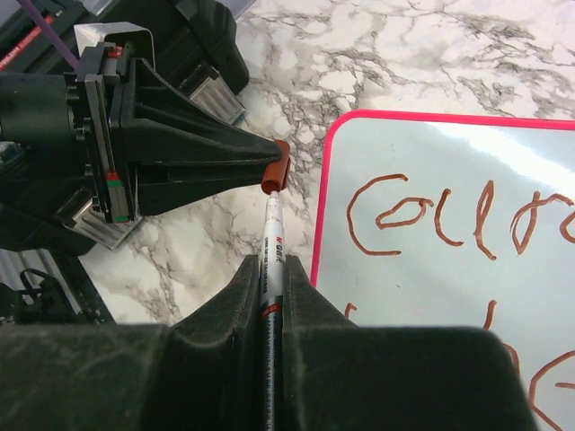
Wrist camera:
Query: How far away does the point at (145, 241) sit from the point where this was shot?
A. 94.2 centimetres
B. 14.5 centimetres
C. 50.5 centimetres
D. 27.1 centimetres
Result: C.
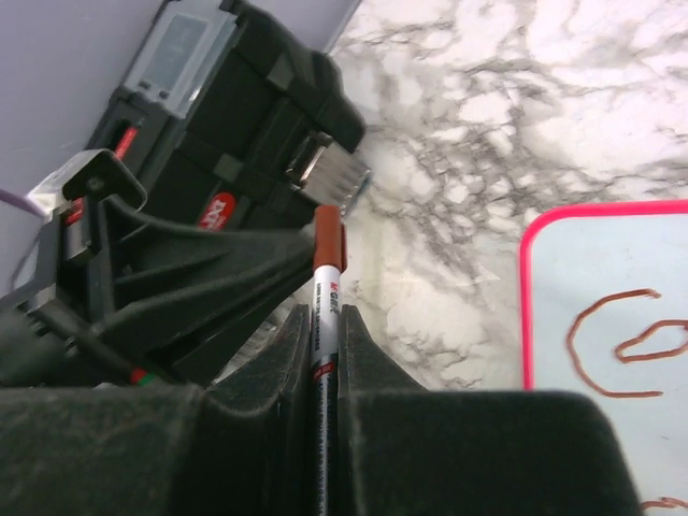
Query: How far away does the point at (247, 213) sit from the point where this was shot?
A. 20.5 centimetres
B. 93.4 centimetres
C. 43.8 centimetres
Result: C.
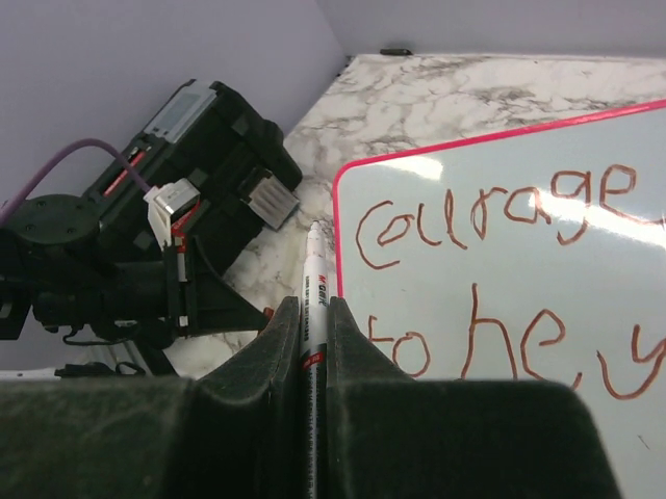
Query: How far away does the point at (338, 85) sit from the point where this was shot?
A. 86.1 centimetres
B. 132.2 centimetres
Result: A.
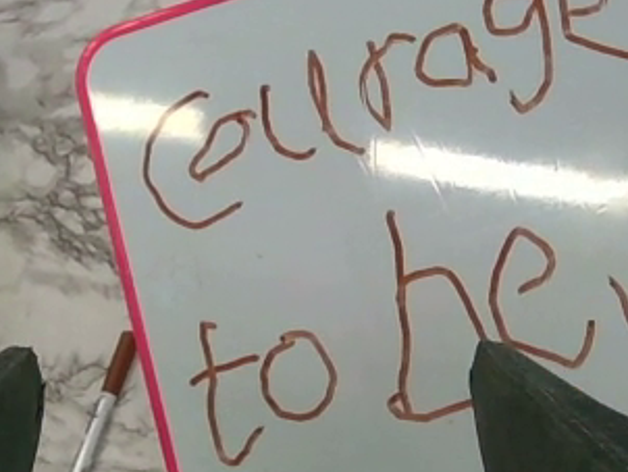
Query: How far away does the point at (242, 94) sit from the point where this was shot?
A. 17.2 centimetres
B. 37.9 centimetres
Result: B.
